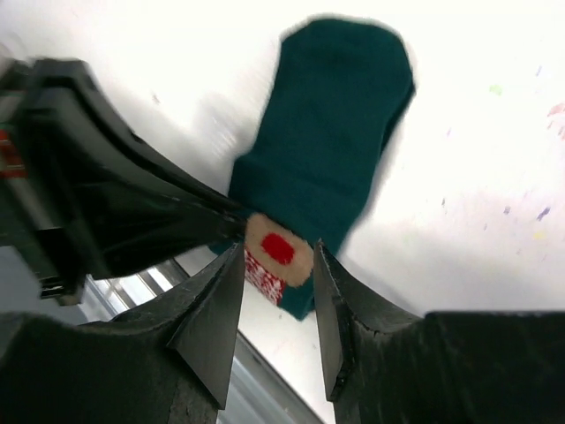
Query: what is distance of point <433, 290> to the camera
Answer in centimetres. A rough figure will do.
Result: The camera sees point <433, 290> at a depth of 19 cm.
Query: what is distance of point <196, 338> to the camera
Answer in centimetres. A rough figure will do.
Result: The camera sees point <196, 338> at a depth of 8 cm.
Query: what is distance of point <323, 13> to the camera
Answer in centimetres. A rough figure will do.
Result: The camera sees point <323, 13> at a depth of 21 cm.
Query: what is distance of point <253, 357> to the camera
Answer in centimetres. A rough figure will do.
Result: The camera sees point <253, 357> at a depth of 24 cm.
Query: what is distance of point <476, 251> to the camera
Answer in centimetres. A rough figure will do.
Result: The camera sees point <476, 251> at a depth of 19 cm.
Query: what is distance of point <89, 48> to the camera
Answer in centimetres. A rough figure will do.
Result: The camera sees point <89, 48> at a depth of 29 cm.
